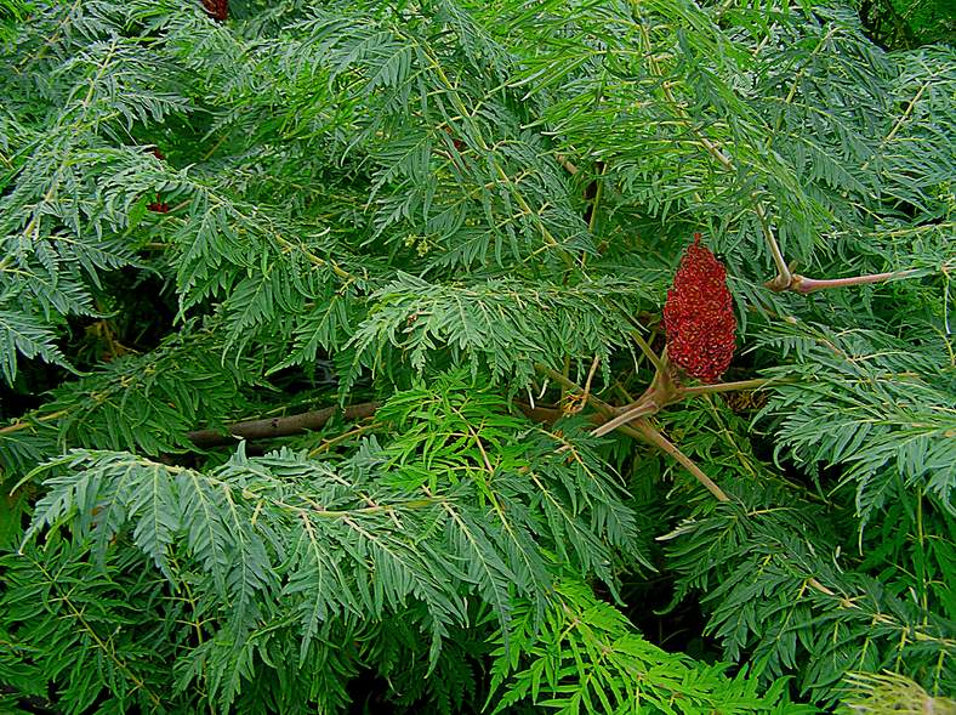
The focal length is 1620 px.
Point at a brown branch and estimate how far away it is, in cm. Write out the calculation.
Location: (282, 426)
Edges: (192, 441), (376, 407)
Apparent size = √((376 − 192)² + (441 − 407)²) = 187 px
Physical size ≈ 21.7 cm
Distance = focal length × physical size ÷ apparent size = 1620 × 21.7 ÷ 187 = 188.0 cm
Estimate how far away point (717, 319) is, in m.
1.515
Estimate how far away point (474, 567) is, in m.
1.396
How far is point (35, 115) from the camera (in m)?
1.922
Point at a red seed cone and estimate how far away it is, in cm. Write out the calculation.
Location: (700, 316)
Edges: (696, 233), (704, 381)
Apparent size = √((704 − 696)² + (381 − 233)²) = 148 px
Physical size ≈ 13.9 cm
Distance = focal length × physical size ÷ apparent size = 1620 × 13.9 ÷ 148 = 152.1 cm
